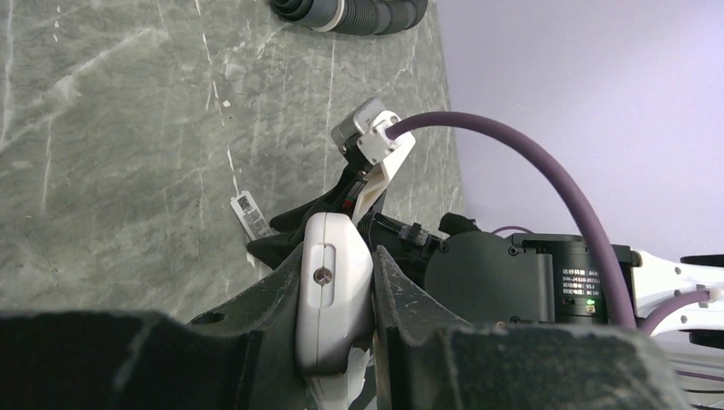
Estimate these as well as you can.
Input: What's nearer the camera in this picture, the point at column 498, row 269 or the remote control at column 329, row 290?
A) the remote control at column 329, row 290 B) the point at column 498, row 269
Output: A)
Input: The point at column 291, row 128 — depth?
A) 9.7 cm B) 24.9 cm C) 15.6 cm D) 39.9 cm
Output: D)
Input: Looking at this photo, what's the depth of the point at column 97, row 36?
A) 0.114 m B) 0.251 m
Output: B)
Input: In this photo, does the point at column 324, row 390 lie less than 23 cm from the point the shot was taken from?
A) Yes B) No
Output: A)
